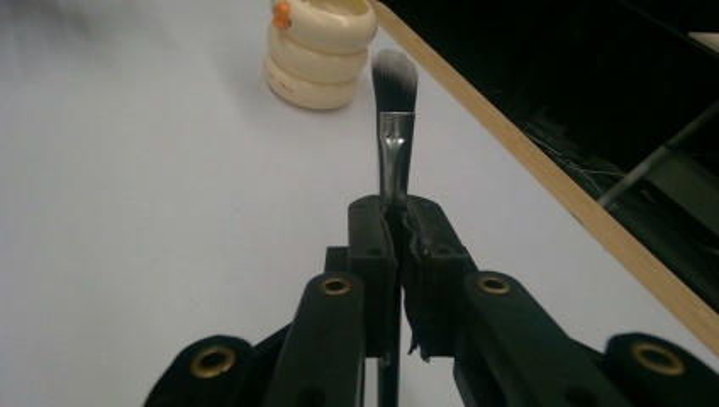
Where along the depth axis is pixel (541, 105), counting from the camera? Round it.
177 cm.
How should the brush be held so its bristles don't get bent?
By its handle, with light pressure.
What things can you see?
A brush, a cream ringed cup-like container, a black gripper and a white tabletop with a wooden edge.
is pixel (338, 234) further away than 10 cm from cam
Yes.
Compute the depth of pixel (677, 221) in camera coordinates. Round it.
164 cm.
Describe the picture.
A black robotic gripper holds a brush upright over a white table, with a cream-coloured ringed container nearby.
